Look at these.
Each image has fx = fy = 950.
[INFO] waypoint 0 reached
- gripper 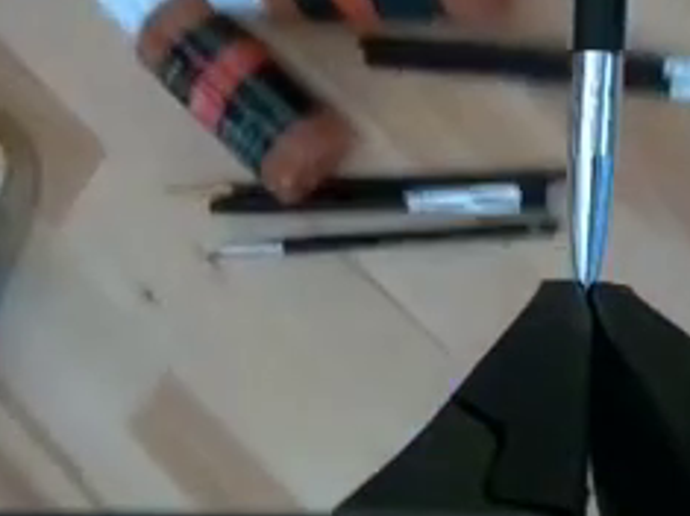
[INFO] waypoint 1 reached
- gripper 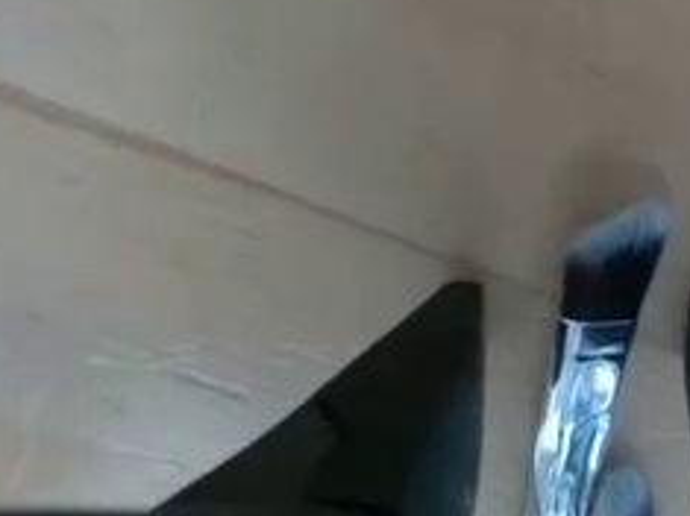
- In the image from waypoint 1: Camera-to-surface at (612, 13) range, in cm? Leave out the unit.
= 9
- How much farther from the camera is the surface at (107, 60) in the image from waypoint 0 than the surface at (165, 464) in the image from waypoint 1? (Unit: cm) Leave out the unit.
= 26
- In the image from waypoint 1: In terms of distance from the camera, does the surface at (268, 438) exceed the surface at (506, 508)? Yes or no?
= No
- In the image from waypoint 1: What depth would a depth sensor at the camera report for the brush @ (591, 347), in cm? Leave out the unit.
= 11
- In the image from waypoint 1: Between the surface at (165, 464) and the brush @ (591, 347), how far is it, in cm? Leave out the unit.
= 5
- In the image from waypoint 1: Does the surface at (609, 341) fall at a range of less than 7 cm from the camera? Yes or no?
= No
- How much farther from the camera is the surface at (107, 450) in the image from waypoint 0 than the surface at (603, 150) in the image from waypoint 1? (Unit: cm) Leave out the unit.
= 33
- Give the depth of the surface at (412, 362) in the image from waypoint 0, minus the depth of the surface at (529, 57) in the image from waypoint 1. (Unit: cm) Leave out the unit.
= 25
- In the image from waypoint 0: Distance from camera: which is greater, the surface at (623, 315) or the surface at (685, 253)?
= surface at (685, 253)
